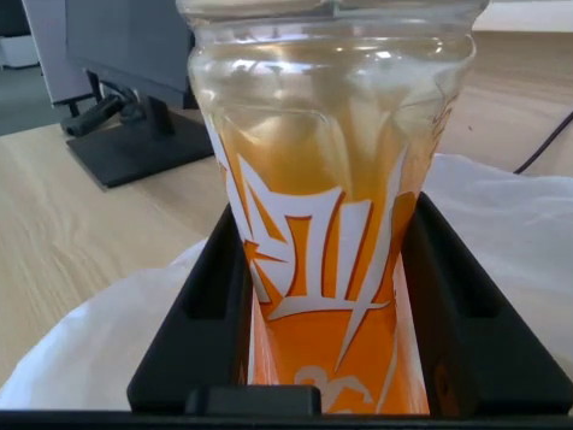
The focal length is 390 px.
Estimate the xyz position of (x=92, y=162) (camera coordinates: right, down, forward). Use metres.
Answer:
(-0.252, -0.069, 0.519)

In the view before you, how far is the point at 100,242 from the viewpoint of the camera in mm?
373

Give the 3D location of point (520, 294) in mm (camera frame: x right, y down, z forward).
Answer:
(118, 40, 194)

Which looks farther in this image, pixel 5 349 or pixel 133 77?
pixel 133 77

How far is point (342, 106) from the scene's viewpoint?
0.074 m

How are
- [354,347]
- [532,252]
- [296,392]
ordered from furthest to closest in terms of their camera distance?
[532,252]
[354,347]
[296,392]

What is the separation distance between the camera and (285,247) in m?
0.092

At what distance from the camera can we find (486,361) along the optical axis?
6.9cm

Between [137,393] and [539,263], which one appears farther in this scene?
[539,263]

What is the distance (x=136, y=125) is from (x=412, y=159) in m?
0.621

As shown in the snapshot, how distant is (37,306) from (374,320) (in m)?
0.299

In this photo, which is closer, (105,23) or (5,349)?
(5,349)

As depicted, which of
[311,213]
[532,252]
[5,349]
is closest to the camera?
[311,213]

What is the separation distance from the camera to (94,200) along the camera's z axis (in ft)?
1.457

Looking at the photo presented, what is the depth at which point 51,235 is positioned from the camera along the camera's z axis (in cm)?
39.0

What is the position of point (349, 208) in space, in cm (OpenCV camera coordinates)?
(1.4, -0.1, 8.6)

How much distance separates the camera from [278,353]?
10.8 cm

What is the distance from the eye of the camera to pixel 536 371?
67 mm

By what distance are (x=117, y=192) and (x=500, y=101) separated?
418 millimetres

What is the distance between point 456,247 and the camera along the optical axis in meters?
0.094

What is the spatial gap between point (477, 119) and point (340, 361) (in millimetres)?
371

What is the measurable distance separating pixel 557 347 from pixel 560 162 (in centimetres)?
23.2
